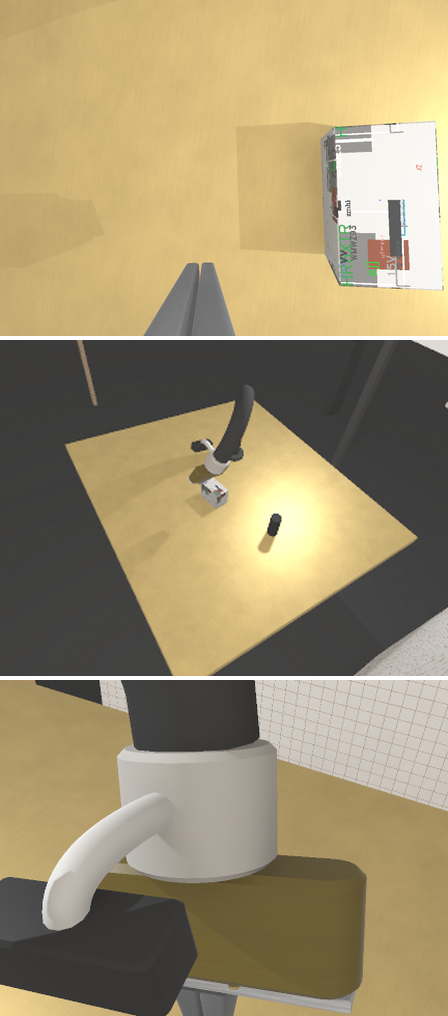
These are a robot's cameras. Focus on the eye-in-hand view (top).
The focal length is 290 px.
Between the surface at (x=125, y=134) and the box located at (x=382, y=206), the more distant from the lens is the surface at (x=125, y=134).
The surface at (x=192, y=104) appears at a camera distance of 259 mm.
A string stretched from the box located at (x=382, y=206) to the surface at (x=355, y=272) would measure 41 mm.
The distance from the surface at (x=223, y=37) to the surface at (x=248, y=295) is 221 mm.
